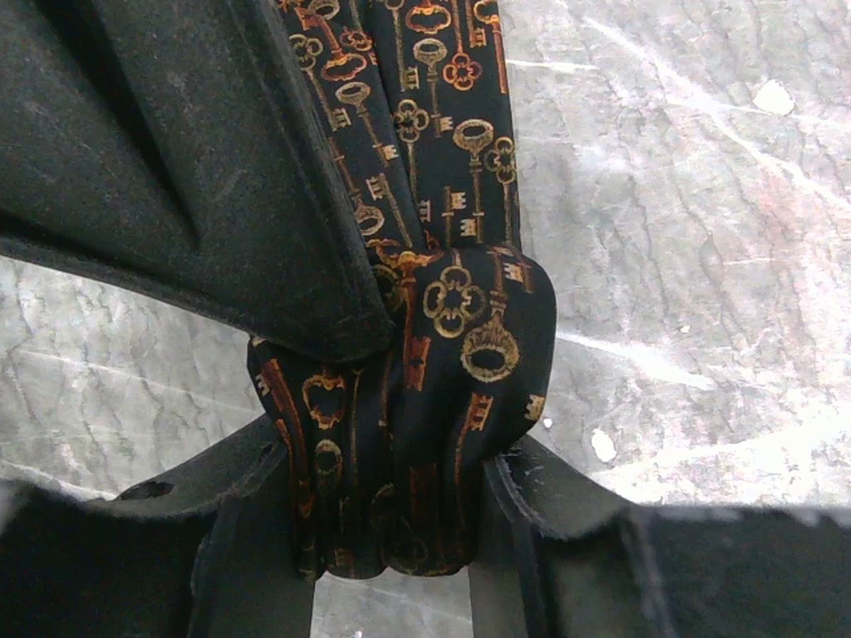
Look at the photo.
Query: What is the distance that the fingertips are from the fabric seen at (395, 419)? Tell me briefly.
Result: About 1.9 inches.
